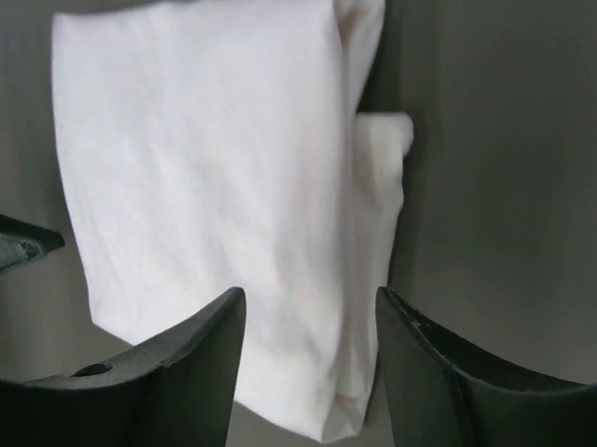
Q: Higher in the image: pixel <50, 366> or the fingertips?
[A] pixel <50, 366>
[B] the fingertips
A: B
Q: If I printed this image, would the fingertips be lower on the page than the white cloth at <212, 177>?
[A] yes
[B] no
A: A
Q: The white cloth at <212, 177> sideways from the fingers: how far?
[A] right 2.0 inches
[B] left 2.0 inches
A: B
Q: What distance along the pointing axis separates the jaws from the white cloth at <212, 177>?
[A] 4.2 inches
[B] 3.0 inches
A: B
